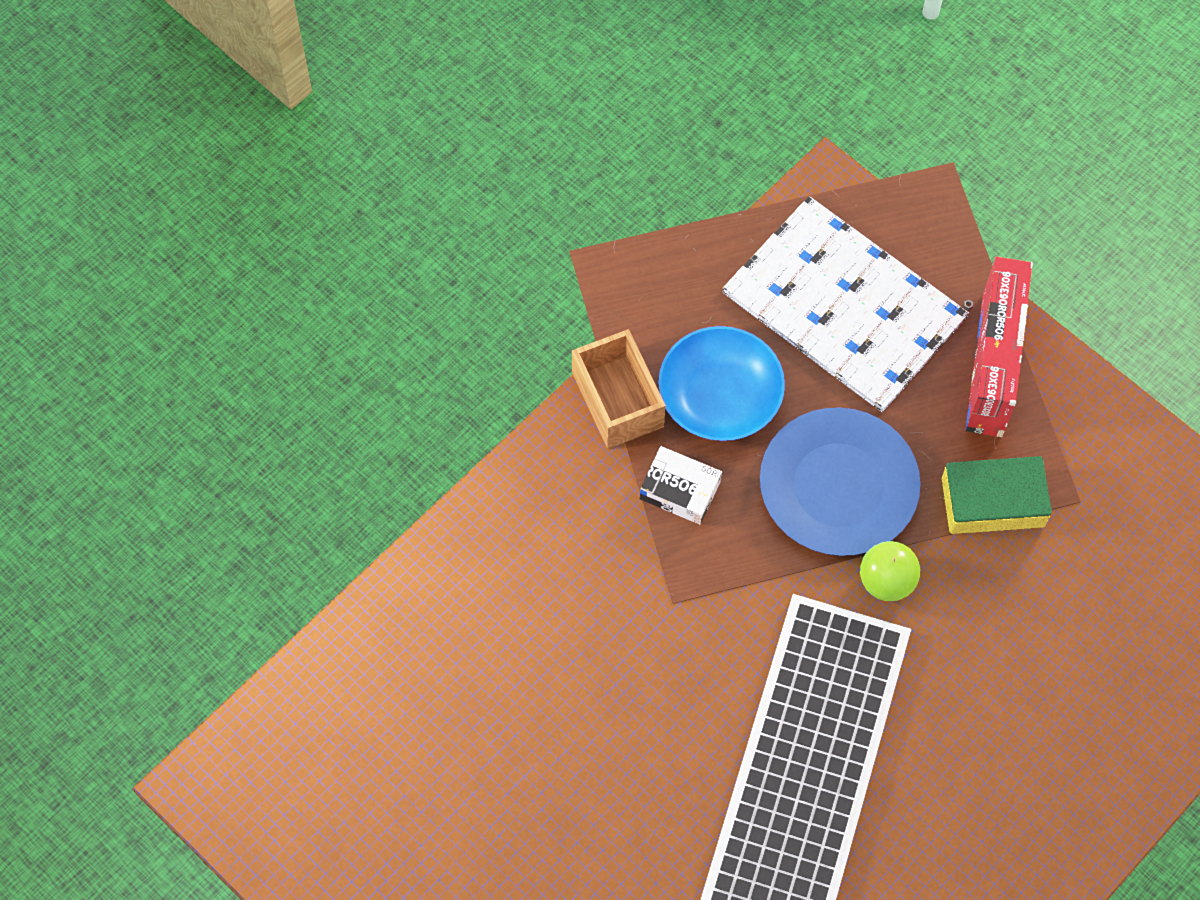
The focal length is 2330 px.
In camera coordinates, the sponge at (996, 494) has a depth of 2.50 meters.
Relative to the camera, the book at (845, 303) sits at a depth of 2.63 meters.
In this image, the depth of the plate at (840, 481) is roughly 2.55 meters.
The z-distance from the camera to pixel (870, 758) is 2.41 meters.
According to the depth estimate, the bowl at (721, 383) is 2.59 meters from the camera.
